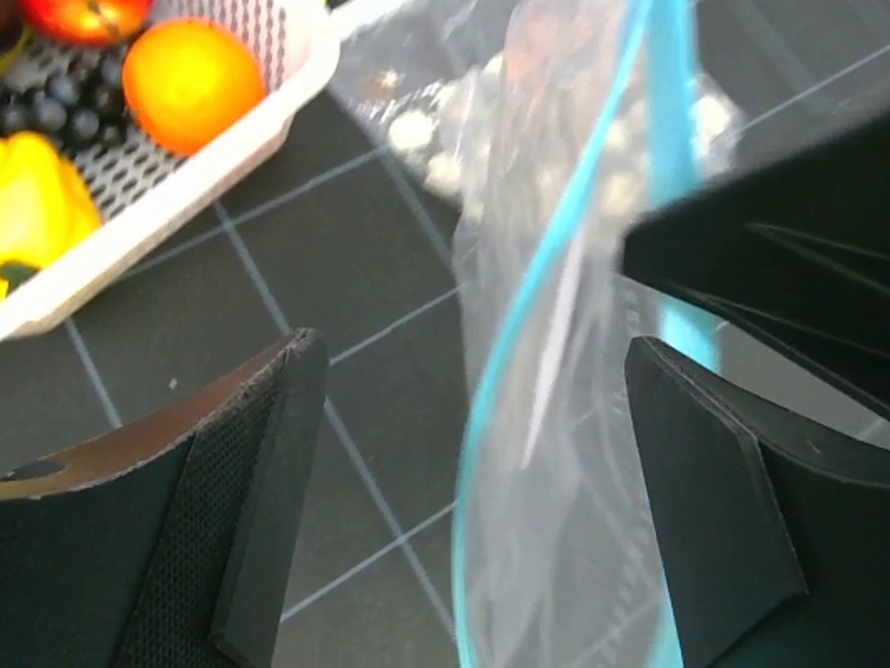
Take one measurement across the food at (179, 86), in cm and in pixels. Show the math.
Real size ≈ 7.3 cm
Opposite edges: (138, 122), (238, 37)
Size in the image = √((238 − 138)² + (122 − 37)²) = 131 px
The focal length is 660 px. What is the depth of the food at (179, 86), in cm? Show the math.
Depth = focal length × real size ÷ size in the image = 660 × 7.3 ÷ 131 = 36.8 cm
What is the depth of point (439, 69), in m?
0.452
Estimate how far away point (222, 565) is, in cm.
9.2
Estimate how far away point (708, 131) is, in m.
0.468
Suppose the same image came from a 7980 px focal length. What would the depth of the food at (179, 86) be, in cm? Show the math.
Depth = focal length × real size ÷ size in the image = 7980 × 7.3 ÷ 131 = 444.7 cm
